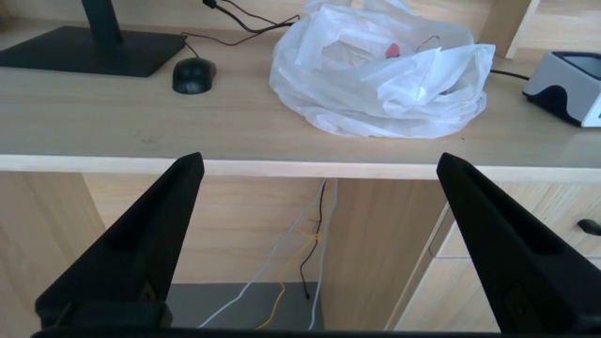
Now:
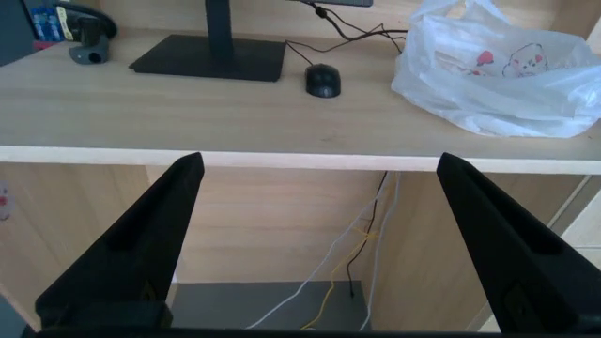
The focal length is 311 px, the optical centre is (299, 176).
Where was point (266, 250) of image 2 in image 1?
[214, 250]
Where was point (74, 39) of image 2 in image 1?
out of view
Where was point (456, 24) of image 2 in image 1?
[362, 15]
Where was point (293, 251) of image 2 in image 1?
[243, 251]
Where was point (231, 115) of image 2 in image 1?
[62, 112]
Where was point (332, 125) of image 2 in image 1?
[170, 124]
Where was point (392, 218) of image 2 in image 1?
[335, 219]
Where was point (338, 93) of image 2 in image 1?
[207, 89]
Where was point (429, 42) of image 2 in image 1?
[315, 34]
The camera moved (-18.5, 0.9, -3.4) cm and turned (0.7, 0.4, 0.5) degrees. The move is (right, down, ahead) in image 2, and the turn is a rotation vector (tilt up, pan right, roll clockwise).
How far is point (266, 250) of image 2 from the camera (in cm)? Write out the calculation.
In image 1: (214, 250)
Lens distortion: small
Corrected for the turn = (214, 250) rotated by (-0.7, -0.4, -0.5) degrees = (212, 255)
Parallax in x = 212 - 266 = -54 px
Pixels from centre = 212 - 299 = -87 px
Depth = (focal length * move right - pixels from centre * move ahead) / parallax = (311 * (-18.5) - (-87) * (-3.4)) / (-54) = (-5753.5 - 295.8) / (-54) = -6049.3 / (-54) = 112.0 cm
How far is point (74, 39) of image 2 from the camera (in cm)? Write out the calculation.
In image 1: out of view, so can't triangulate
Depth by eye ≈ 55.2 cm
